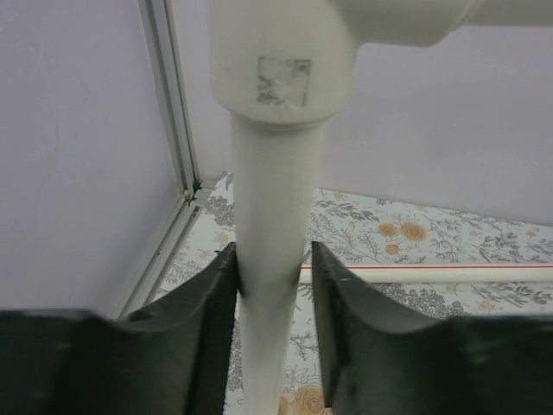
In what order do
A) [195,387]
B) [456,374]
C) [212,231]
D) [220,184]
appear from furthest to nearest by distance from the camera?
[220,184] → [212,231] → [195,387] → [456,374]

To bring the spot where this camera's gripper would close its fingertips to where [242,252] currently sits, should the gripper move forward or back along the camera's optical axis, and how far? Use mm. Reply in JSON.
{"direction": "back", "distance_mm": 27}

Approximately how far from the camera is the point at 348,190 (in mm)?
591

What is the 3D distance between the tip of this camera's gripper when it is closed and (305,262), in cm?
33.6

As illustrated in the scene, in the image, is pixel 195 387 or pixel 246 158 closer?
pixel 195 387

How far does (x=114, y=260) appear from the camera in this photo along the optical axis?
45.1cm

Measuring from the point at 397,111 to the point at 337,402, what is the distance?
0.460 m

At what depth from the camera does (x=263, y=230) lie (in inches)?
4.30

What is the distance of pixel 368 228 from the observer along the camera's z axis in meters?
0.531

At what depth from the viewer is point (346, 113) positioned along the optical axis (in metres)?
0.496

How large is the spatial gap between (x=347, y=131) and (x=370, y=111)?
4.5 cm

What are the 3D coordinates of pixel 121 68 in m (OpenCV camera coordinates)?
(-0.193, -0.168, 0.404)

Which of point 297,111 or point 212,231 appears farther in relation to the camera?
point 212,231

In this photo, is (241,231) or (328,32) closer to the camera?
(328,32)

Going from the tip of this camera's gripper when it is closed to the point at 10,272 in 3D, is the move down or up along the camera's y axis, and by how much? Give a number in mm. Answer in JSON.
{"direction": "down", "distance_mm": 37}

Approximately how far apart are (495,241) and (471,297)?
5.03 inches

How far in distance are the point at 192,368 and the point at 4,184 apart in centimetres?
30.7

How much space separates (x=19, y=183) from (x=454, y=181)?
56.0 cm

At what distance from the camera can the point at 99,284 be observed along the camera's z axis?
426 mm

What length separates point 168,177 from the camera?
1.876 feet

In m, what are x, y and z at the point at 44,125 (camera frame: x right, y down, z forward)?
(-0.218, -0.076, 0.307)

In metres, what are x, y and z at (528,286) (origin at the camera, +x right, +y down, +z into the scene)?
(0.341, 0.108, 0.463)

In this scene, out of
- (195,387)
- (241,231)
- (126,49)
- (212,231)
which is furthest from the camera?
(212,231)

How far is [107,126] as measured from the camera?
15.61 inches

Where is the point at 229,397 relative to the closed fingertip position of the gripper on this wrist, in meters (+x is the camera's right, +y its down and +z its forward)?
(-0.052, 0.177, 0.201)

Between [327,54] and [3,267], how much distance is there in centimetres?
34.0

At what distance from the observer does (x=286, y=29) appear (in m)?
0.069
